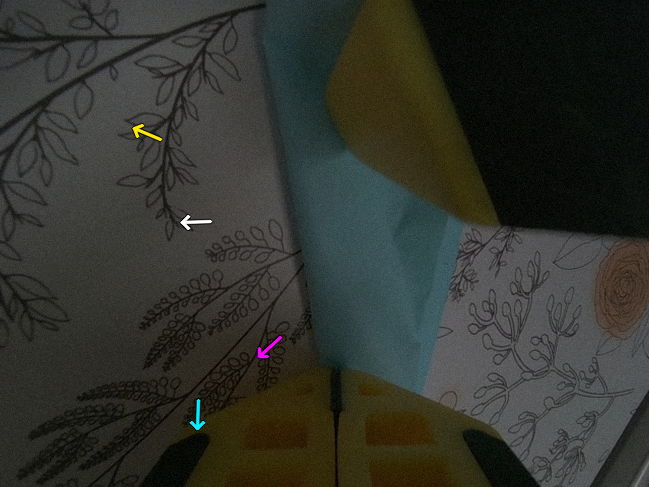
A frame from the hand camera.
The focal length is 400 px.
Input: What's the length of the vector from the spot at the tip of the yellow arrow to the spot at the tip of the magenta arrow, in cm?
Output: 5.2 centimetres
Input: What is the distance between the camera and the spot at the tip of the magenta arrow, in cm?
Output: 8.7 centimetres
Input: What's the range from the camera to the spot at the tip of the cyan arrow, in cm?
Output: 6.6 centimetres
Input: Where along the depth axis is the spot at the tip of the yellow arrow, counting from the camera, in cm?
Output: 7.1 centimetres
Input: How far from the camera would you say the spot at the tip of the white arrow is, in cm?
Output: 7.7 centimetres
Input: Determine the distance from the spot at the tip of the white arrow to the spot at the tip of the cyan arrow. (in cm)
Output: 3.7 centimetres
